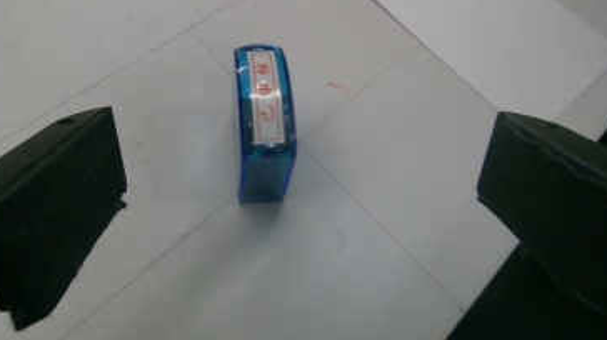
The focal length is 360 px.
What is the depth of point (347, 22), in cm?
21.6
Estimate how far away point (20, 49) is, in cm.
18.8
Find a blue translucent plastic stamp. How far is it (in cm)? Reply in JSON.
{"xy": [265, 105], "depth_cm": 12.4}
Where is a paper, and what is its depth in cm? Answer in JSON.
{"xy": [521, 49], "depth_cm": 22.1}
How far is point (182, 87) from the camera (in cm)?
18.8
